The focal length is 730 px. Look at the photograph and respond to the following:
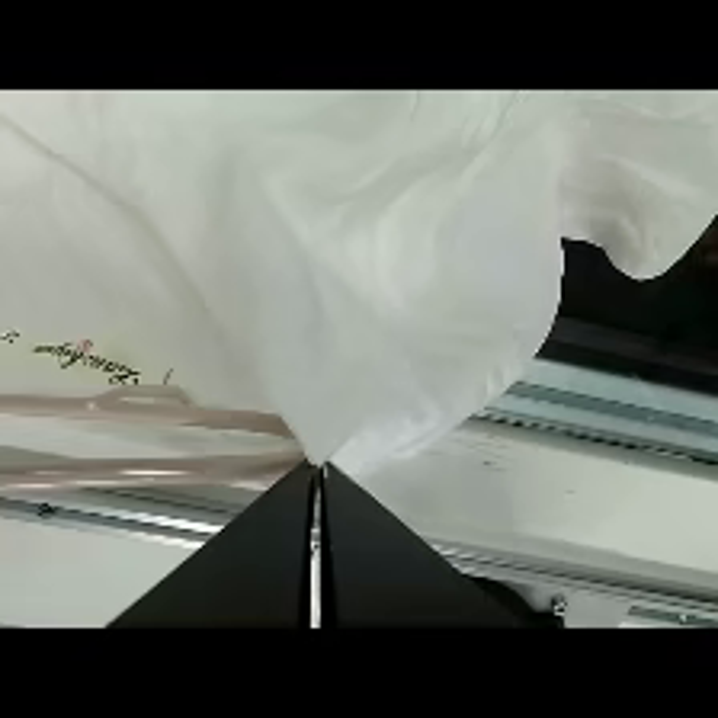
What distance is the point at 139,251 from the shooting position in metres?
0.316

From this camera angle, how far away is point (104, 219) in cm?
31.0

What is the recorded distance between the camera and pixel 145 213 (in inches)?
12.08

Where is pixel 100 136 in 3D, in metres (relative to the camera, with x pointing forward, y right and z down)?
(0.293, -0.084, -0.103)

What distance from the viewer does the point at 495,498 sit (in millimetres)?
408

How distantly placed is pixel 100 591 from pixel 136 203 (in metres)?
0.242

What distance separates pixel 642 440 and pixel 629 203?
0.492 ft

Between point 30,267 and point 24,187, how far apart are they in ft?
0.115

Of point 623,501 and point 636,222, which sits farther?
point 623,501

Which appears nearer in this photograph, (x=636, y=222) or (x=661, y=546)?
(x=636, y=222)

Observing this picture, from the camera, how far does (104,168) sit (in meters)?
0.299

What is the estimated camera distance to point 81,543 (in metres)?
0.418

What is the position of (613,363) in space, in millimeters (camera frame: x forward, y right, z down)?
(366, 150, -15)

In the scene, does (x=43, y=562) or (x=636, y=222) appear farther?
(x=43, y=562)

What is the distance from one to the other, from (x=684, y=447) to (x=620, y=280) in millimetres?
111

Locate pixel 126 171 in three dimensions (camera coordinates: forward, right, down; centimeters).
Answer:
(29.9, -7.5, -9.1)

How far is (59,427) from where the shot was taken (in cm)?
37.4

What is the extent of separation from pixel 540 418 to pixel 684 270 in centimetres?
9.7

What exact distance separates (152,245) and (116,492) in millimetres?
149

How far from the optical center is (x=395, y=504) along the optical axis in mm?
407

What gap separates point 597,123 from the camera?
27.8 centimetres
